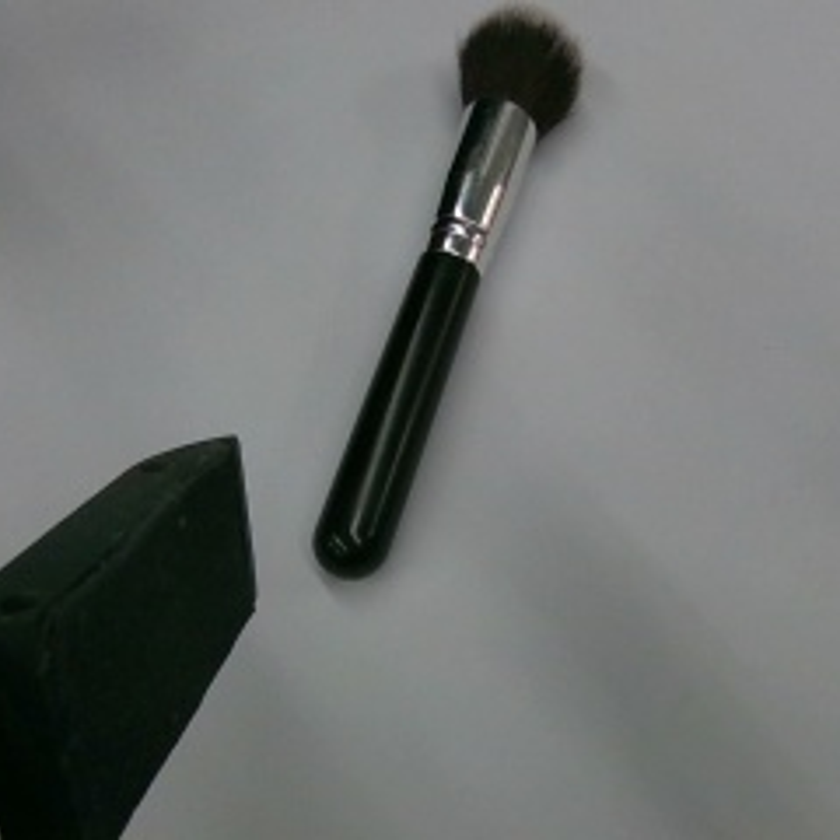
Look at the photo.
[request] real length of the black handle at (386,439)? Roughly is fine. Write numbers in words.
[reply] eight centimetres
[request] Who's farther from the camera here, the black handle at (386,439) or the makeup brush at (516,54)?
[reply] the makeup brush
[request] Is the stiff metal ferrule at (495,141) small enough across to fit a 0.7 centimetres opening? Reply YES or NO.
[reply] NO
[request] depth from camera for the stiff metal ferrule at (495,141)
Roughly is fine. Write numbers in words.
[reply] twenty centimetres
